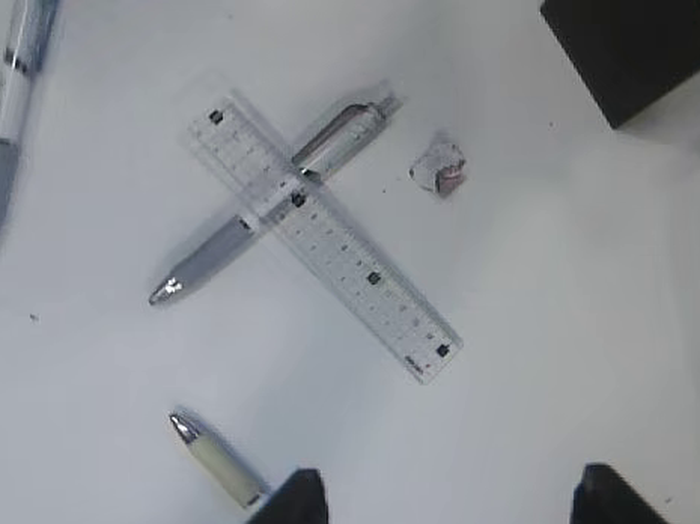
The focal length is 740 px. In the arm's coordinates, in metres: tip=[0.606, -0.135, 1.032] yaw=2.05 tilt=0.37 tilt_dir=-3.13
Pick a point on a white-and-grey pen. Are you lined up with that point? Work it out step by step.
White-and-grey pen: at (32, 23)
Where the gripper would land: (351, 337)
Error right in the picture ~ -0.134 m
Error up in the picture ~ 0.139 m
Picture right, in the arm's axes = (cos(yaw), sin(yaw)) = (cos(2.05), sin(2.05)) = (-0.461, 0.887)
Picture up, in the arm's axes = (-sin(yaw), cos(yaw)) = (-0.887, -0.461)
Move = error right * picture right + error up * picture up = -0.134 * (-0.461, 0.887) + 0.139 * (-0.887, -0.461) = (-0.062, -0.183) m
Goal = tip + move = (0.606, -0.135) + (-0.062, -0.183) = (0.544, -0.318) m
Length of the move = sqrt((-0.062)**2 + (-0.183)**2) = 0.193 m
Lined up (within 0.02 m)? 0.193 >= 0.02, so no
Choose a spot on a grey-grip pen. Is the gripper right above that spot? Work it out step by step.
Grey-grip pen: at (359, 124)
Where the gripper would land: (351, 337)
Error right in the picture ~ 0.006 m
Error up in the picture ~ 0.101 m
Picture right, in the arm's axes = (cos(yaw), sin(yaw)) = (cos(2.05), sin(2.05)) = (-0.461, 0.887)
Picture up, in the arm's axes = (-sin(yaw), cos(yaw)) = (-0.887, -0.461)
Move = error right * picture right + error up * picture up = 0.006 * (-0.461, 0.887) + 0.101 * (-0.887, -0.461) = (-0.092, -0.041) m
Goal = tip + move = (0.606, -0.135) + (-0.092, -0.041) = (0.514, -0.176) m
Length of the move = sqrt((-0.092)**2 + (-0.041)**2) = 0.101 m
Lined up (within 0.02 m)? 0.101 >= 0.02, so no
